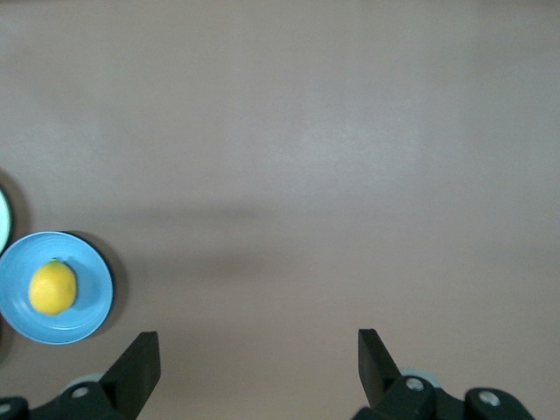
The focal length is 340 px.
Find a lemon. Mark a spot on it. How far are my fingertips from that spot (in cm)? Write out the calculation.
Where the fingertips would meet: at (259, 334), depth ~ 16.4 cm
Lemon: at (53, 282), depth ~ 53.7 cm
Ahead = object depth - fingertip depth = 53.7 - 16.4 = 37.3 cm
Right of the fingertips ~ -35.5 cm
Down from the fingertips ~ 5.4 cm
Total distance = sqrt(ahead**2 + right**2 + down**2) = sqrt(37.3**2 + (-35.5)**2 + 5.4**2) = 51.8 cm
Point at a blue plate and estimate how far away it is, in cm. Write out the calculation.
Pixel: (33, 249)
Opposite edges: (56, 232), (56, 344)
Apparent size = 344 - 232 = 112 px
Real size ~ 19.6 cm
Distance from the camera = focal length * real size / apparent size = 340 * 19.6 / 112 = 59.5 cm
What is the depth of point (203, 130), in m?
0.570
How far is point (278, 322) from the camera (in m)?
0.603
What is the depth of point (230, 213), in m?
0.584
